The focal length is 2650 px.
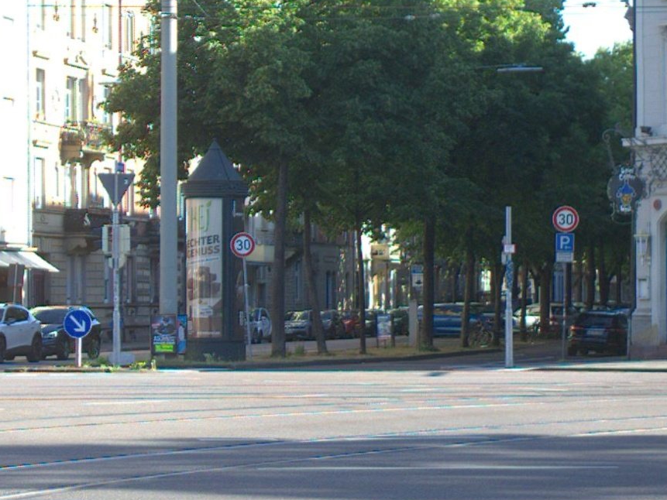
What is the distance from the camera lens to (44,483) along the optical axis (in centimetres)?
1869

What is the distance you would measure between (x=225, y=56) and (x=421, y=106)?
5.28 m

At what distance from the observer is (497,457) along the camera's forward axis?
71.1 feet

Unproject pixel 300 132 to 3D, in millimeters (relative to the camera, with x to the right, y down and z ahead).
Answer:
(-847, -2967, 67850)

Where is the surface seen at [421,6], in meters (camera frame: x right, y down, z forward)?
(2.28, -6.28, 69.40)

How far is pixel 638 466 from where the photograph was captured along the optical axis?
20.8 meters

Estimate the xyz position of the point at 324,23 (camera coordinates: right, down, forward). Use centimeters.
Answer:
(-25, -582, 6886)

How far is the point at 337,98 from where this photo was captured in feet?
232

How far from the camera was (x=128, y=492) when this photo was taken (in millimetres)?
17933

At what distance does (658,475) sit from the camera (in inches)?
792

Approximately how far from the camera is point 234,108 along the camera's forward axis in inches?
2701

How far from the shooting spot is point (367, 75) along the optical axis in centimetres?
6896

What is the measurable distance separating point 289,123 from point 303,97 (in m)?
0.76

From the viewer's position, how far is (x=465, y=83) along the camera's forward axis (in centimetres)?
6922

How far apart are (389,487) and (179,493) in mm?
1683

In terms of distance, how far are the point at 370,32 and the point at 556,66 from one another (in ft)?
41.0
